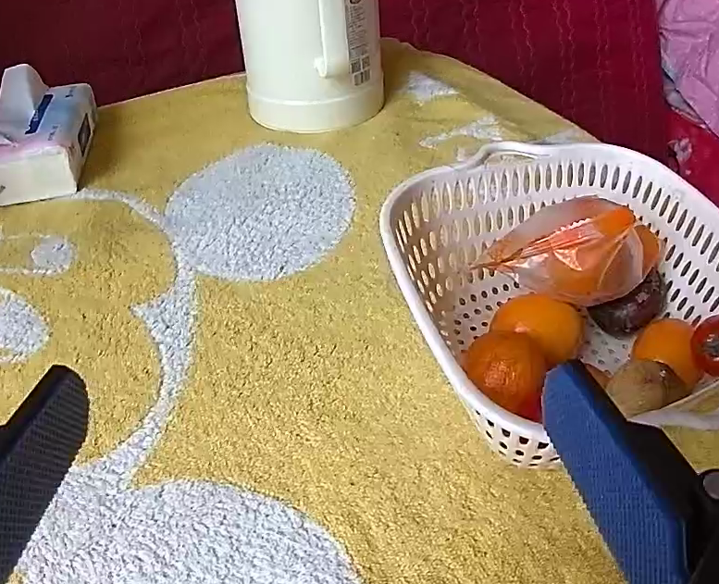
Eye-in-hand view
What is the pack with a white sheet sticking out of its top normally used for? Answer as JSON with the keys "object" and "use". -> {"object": "tissue pack", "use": "dispensing tissues for wiping hands, faces or small spills"}
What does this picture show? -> A gripper's two jaws reach over a yellow and white patterned cloth holding a white basket of fruit, a pack of tissues and a cream-coloured jug-like container with a handle, with red fabric behind.
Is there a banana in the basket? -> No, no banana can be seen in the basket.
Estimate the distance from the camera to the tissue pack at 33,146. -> 38.2 cm
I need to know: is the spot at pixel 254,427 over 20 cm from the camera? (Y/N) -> Y
